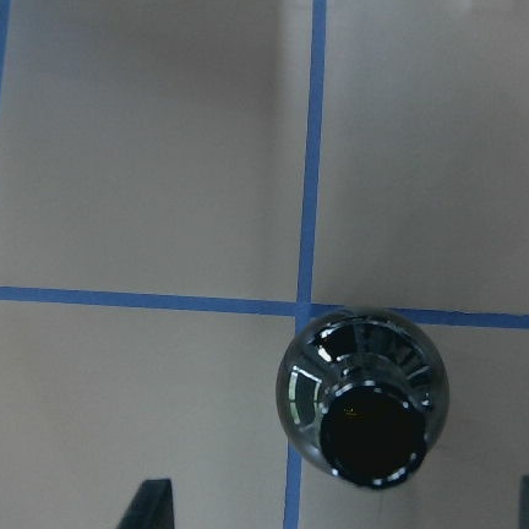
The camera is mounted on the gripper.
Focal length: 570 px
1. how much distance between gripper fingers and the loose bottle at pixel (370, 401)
40 millimetres.
